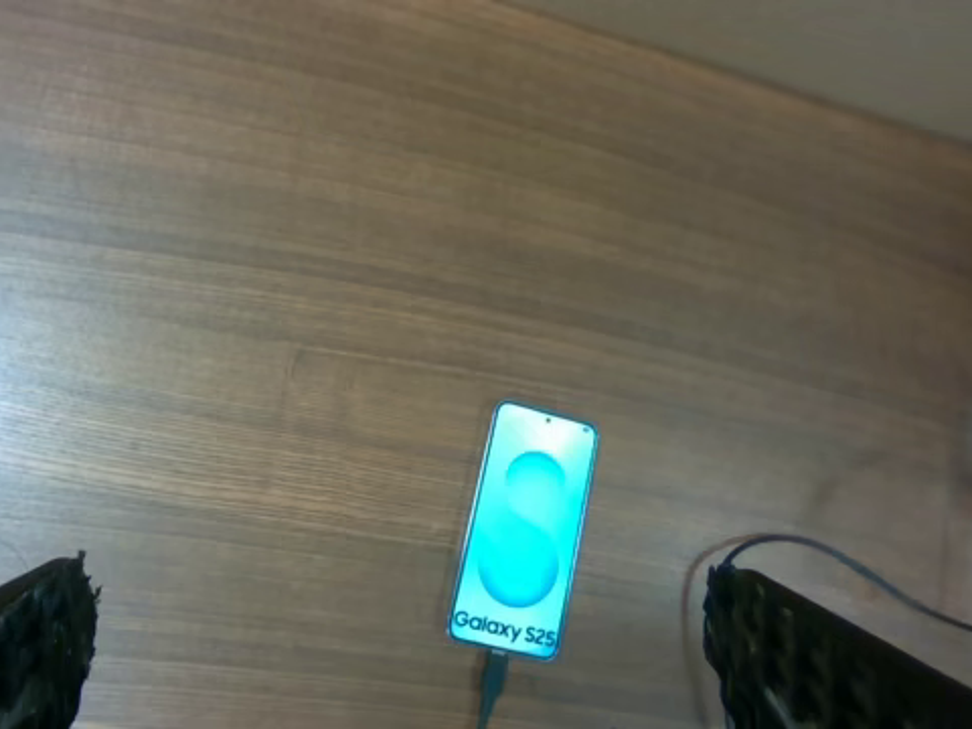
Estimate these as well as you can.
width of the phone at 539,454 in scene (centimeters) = 7.1
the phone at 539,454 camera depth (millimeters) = 414
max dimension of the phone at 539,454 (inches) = 5.7
